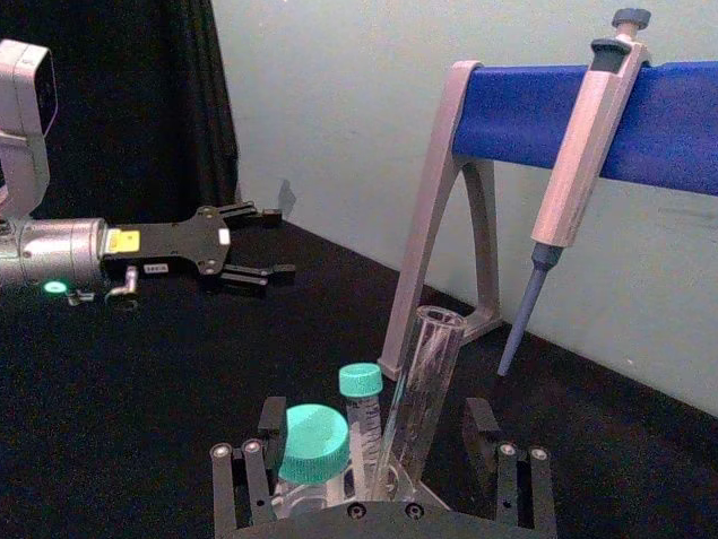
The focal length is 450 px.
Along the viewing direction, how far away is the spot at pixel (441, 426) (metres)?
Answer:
Maybe 0.361 metres.
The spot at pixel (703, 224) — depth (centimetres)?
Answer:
Roughly 34.6 centimetres from the viewpoint.
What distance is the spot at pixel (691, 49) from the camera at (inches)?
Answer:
About 12.7 inches.
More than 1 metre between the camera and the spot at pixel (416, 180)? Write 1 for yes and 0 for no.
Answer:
0
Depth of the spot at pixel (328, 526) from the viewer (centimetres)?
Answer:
Approximately 9.7 centimetres.
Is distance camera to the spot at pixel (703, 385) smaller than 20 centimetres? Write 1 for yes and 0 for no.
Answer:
0
